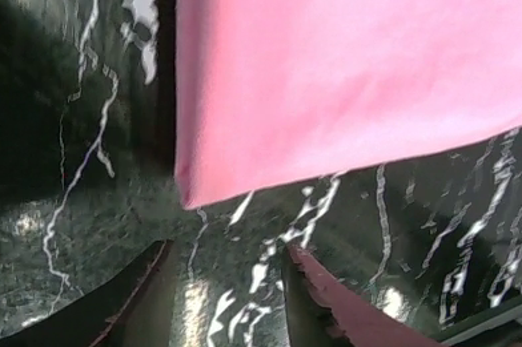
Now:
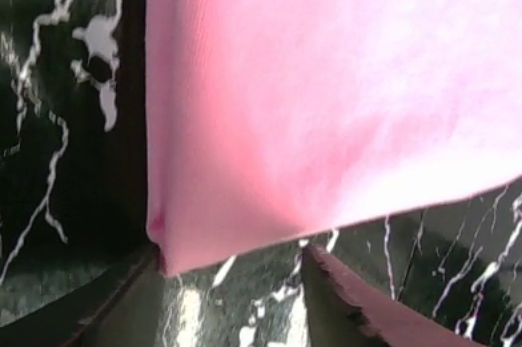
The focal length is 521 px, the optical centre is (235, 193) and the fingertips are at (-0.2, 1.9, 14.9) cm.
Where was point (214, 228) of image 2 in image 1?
[229, 172]
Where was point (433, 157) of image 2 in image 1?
[415, 114]
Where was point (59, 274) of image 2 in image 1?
[106, 204]
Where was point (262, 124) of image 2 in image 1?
[268, 78]
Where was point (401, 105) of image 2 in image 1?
[386, 65]
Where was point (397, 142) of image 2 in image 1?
[383, 97]
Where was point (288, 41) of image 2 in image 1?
[289, 9]
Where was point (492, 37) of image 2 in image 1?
[466, 8]
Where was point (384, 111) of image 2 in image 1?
[371, 69]
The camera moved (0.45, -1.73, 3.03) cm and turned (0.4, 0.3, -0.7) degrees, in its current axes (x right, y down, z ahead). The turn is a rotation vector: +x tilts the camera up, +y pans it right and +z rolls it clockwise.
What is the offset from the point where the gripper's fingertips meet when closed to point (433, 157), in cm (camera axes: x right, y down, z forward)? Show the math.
In image 1: (415, 114)
Lens distortion: small
With the camera's turn undone = (415, 114) rotated by (-0.4, -0.3, 0.7) degrees = (413, 120)
Parallax in y = 120 − 157 = -37 px
Pixels from centre = 120 − 193 = -73 px
Depth = (focal length × move down − pixels from centre × move ahead) / parallax = (521 × (-1.73) − (-73) × 3.03) / (-37) = (-901.33 − (-221.19)) / (-37) = -680.14 / (-37) = 18.4 cm
Right of the camera = (x − centre x) × depth / focal length = (433 − 235) × 18.4 / 521 = 7.0 cm
Down from the camera = (y − centre y) × depth / focal length = (157 − 193) × 18.4 / 521 = -1.3 cm
Offset = (right, down, depth) − fingertips = (7.0, -1.3, 18.4) − (-0.2, 1.9, 14.9) = (7.2, -3.2, 3.5) cm
Between the fingers? no
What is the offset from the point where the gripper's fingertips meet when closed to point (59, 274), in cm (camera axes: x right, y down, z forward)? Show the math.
In image 1: (106, 204)
Lens distortion: small
With the camera's turn undone = (106, 204) rotated by (-0.4, -0.3, 0.7) degrees = (103, 206)
Parallax in y = 206 − 274 = -68 px
Pixels from centre = 206 − 193 = 13 px
Depth = (focal length × move down − pixels from centre × move ahead) / parallax = (521 × (-1.73) − 13 × 3.03) / (-68) = (-901.33 − 39.39) / (-68) = -940.72 / (-68) = 13.8 cm
Right of the camera = (x − centre x) × depth / focal length = (59 − 235) × 13.8 / 521 = -4.7 cm
Down from the camera = (y − centre y) × depth / focal length = (274 − 193) × 13.8 / 521 = 2.1 cm
Offset = (right, down, depth) − fingertips = (-4.7, 2.1, 13.8) − (-0.2, 1.9, 14.9) = (-4.5, 0.2, -1.1) cm
Between the fingers? maybe
